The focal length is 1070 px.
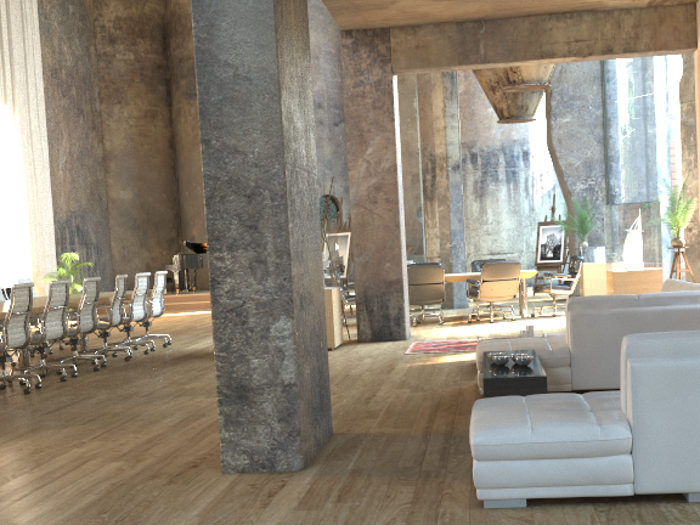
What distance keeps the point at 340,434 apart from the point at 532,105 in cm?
1642

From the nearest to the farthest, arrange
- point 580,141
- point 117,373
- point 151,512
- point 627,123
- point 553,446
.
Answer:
1. point 553,446
2. point 151,512
3. point 117,373
4. point 580,141
5. point 627,123

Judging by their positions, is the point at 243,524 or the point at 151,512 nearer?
the point at 243,524

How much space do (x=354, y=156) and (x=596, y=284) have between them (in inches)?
231

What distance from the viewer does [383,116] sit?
1327 centimetres

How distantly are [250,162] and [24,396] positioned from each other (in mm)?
5027

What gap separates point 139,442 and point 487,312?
9429 mm

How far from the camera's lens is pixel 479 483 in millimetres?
4582

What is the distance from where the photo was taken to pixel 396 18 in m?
12.8

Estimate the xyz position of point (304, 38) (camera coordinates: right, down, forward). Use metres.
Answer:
(-0.27, -1.34, 6.53)

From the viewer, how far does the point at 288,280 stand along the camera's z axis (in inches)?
222

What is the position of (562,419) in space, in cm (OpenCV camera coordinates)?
(93, 69, 463)

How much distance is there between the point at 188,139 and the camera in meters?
28.1

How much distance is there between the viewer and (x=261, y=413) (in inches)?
224

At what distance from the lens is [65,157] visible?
25.2m

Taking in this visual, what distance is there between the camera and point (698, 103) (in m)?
12.9

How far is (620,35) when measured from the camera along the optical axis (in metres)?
12.9

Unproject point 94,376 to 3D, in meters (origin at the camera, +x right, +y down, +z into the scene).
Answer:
(-2.67, 1.19, 11.16)

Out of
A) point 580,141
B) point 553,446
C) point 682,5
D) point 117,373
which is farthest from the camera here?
point 580,141

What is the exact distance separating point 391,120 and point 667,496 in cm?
911

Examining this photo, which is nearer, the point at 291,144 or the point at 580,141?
the point at 291,144

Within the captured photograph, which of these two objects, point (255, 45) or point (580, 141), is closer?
point (255, 45)

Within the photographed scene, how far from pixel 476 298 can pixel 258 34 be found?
10.1 m
